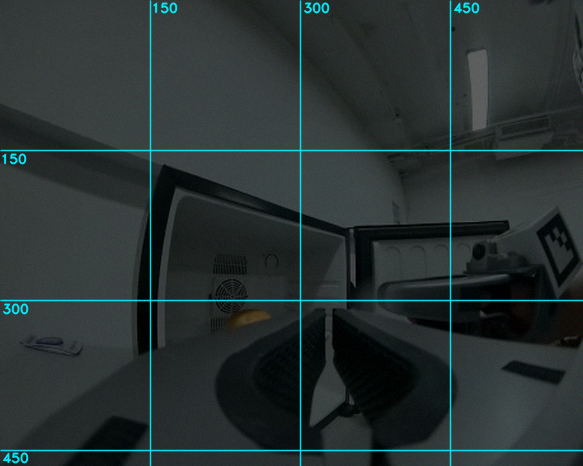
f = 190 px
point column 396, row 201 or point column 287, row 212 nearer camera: Point column 287, row 212.
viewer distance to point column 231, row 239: 0.4 m.
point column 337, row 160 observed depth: 1.6 m.
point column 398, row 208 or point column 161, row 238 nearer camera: Point column 161, row 238.
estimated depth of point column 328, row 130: 1.6 m.
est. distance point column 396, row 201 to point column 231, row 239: 3.1 m.
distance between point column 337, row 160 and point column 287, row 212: 1.5 m.
